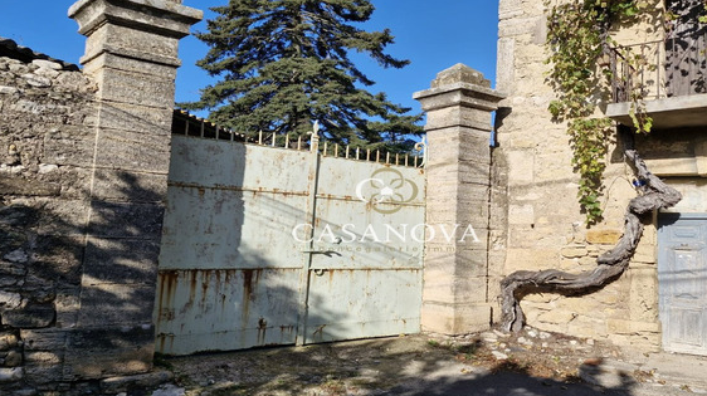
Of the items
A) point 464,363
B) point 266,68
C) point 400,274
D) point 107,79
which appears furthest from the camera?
point 266,68

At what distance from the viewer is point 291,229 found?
5.43 metres

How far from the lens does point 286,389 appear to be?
4.31 metres

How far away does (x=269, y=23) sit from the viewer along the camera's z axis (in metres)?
17.6

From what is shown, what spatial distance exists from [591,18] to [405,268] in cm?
361

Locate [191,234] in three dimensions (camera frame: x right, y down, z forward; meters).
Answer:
(-1.45, 0.33, 4.88)

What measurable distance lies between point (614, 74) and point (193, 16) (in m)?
4.40

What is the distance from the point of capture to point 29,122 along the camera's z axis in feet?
13.0

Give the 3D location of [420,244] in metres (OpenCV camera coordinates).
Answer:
(0.80, 0.56, 6.30)

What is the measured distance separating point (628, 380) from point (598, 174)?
232 cm

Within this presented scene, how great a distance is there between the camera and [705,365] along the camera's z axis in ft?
17.0

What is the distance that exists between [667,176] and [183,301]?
523 centimetres

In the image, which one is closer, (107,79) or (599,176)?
(107,79)

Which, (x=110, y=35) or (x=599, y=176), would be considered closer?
(x=110, y=35)

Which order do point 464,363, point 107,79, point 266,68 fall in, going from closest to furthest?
point 107,79 → point 464,363 → point 266,68

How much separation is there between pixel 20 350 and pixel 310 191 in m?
2.77

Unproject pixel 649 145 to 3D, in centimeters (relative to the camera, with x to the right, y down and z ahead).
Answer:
(333, -59, 582)

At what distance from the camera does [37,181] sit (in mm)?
3944

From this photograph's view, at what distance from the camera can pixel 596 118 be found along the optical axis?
5.98 m

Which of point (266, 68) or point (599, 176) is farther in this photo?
point (266, 68)

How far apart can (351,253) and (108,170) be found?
8.58 feet

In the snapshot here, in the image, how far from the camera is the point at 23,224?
3.89m

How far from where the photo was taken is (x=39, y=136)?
3993 mm
